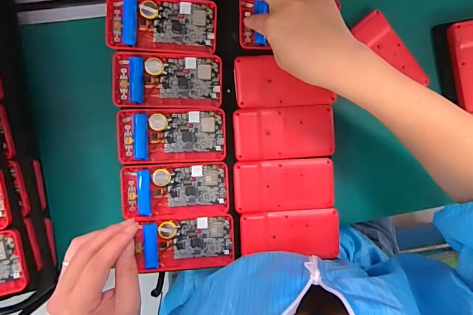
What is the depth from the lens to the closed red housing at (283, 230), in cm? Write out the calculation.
Opposite edges: (240, 233), (339, 233)
True size across the view ~ 12.1 cm
Size in the image = 339 - 240 = 99 px
Focal length ~ 360 px
Distance = focal length * true size / size in the image = 360 * 12.1 / 99 = 44.0 cm
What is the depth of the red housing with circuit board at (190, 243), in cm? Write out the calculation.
Opposite edges: (135, 247), (234, 241)
True size across the view ~ 11.7 cm
Size in the image = sqrt((234 - 135)**2 + (247 - 241)**2) = 99 px
Distance = focal length * true size / size in the image = 360 * 11.7 / 99 = 42.5 cm
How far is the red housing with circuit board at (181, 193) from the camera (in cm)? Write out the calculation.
Opposite edges: (120, 192), (228, 187)
True size across the view ~ 12.7 cm
Size in the image = sqrt((228 - 120)**2 + (192 - 187)**2) = 108 px
Distance = focal length * true size / size in the image = 360 * 12.7 / 108 = 42.3 cm
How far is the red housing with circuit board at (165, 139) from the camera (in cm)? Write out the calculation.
Opposite edges: (117, 137), (225, 134)
True size across the view ~ 12.7 cm
Size in the image = sqrt((225 - 117)**2 + (137 - 134)**2) = 108 px
Distance = focal length * true size / size in the image = 360 * 12.7 / 108 = 42.3 cm
